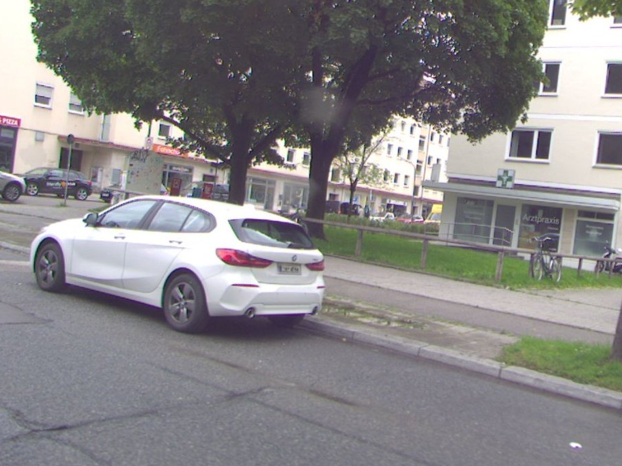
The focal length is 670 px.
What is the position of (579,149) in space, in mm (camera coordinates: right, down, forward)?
(11589, -3489, 27648)

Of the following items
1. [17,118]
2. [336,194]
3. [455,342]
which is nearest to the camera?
[455,342]

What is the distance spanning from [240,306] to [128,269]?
1721 mm

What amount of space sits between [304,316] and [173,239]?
188 cm

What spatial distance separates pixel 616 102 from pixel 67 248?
24.2 m

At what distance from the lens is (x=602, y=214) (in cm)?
3029

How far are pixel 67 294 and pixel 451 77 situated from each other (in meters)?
9.48

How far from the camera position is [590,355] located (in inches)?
289

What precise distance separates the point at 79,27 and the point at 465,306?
14215 millimetres

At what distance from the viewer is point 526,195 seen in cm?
2834

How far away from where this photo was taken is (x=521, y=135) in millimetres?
33343

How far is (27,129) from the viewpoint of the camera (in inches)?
1710

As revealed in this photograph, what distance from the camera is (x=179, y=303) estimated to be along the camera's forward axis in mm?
7789

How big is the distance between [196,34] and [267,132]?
11536mm

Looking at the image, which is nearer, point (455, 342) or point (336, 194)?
point (455, 342)

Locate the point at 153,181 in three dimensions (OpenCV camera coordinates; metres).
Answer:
(-5.31, -1.75, 24.82)

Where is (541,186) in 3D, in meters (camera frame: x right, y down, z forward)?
(10.24, -1.98, 28.81)

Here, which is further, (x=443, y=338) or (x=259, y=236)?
(x=443, y=338)

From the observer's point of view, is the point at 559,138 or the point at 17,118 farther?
the point at 17,118

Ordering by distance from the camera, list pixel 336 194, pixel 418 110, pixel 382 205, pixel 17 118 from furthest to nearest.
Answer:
pixel 382 205 > pixel 336 194 > pixel 17 118 > pixel 418 110

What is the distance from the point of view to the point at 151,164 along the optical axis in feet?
81.2

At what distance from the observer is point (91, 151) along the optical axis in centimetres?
4675

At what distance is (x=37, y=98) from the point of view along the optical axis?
43759mm
